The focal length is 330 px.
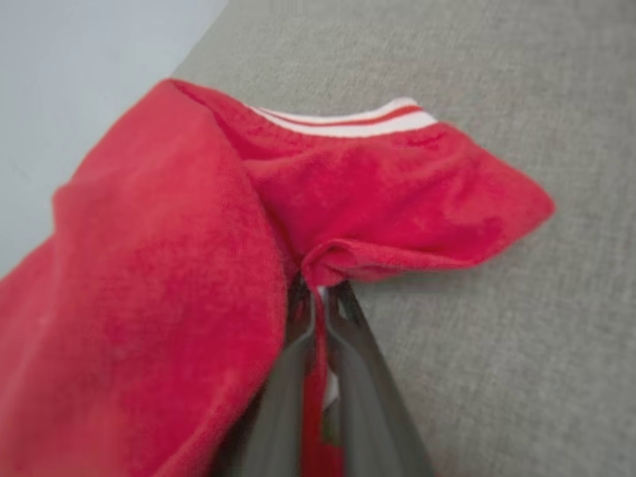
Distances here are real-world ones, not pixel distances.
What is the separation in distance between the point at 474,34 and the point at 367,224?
0.378 feet

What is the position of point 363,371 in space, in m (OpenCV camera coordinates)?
(0.009, 0.026, 0.065)

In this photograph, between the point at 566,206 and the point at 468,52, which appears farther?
the point at 468,52

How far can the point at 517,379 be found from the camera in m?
0.076

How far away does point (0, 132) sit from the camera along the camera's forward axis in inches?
12.36

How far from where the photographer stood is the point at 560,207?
9.0cm

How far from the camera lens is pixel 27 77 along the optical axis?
0.320m

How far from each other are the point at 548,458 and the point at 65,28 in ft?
1.665

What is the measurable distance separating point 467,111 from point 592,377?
9.0 cm

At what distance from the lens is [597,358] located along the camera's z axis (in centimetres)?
7.3

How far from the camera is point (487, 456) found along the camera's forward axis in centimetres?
7.2

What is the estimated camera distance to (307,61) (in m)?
0.180

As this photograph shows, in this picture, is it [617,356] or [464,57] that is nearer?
[617,356]

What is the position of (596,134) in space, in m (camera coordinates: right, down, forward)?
(0.084, -0.031, 0.096)

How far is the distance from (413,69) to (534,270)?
0.327 feet

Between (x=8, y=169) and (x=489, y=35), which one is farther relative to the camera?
(x=8, y=169)

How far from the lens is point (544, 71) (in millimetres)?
113

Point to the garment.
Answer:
(152, 279)
